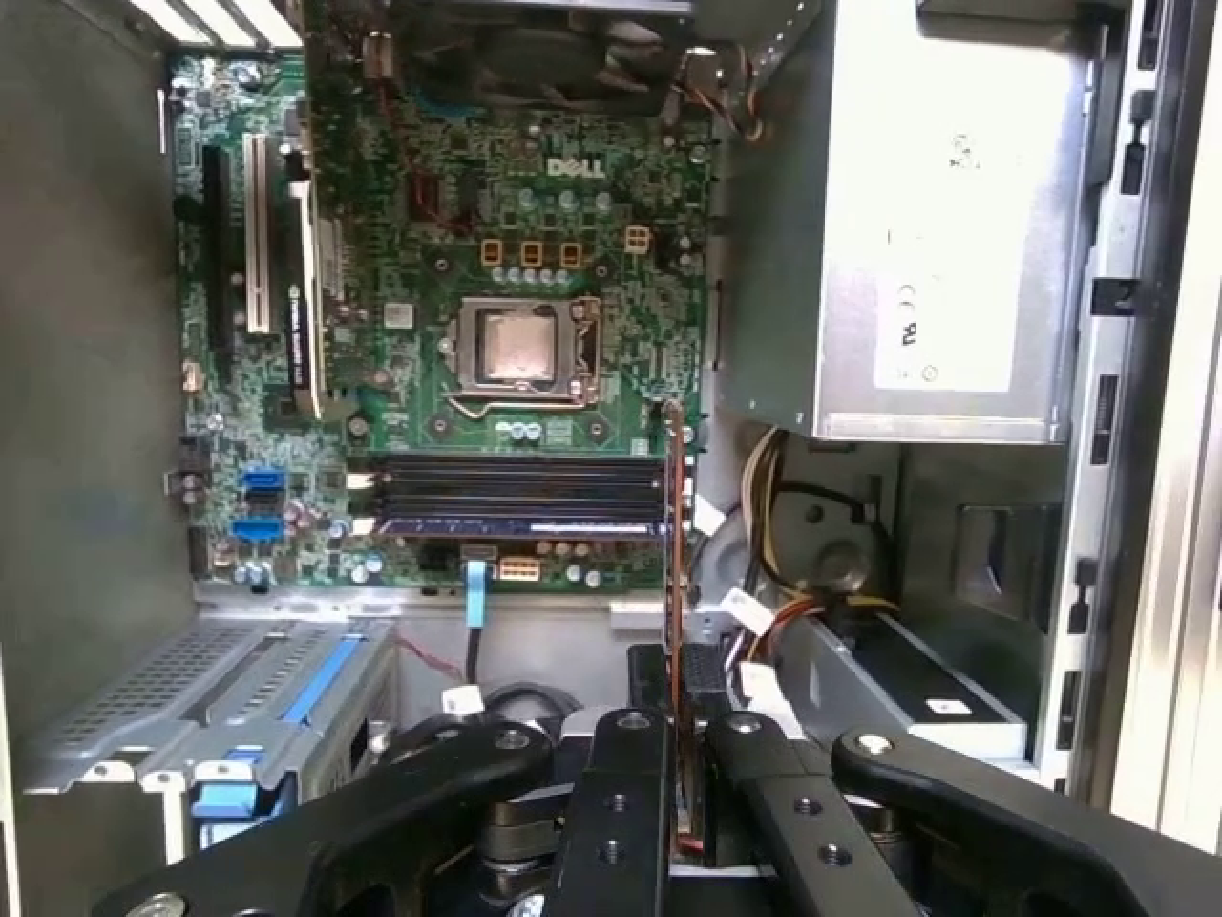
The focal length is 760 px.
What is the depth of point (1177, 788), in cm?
23.4
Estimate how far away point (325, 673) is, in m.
0.32
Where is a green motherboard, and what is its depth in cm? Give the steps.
Position in the image: (506, 258)
Endpoints: (181, 317), (702, 323)
Span in the image = √((702 − 181)² + (323 − 317)²) = 521 px
Actual span ≈ 24.4 cm
Distance from the camera = focal length × actual span ÷ span in the image = 760 × 24.4 ÷ 521 = 35.6 cm
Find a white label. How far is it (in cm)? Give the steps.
Position in the image: (749, 610)
Endpoints: (726, 594), (771, 628)
Span in the image = √((771 − 726)² + (628 − 594)²) = 56 px
Actual span ≈ 2.6 cm
Distance from the camera = focal length × actual span ÷ span in the image = 760 × 2.6 ÷ 56 = 35.3 cm
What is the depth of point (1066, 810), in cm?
9.0
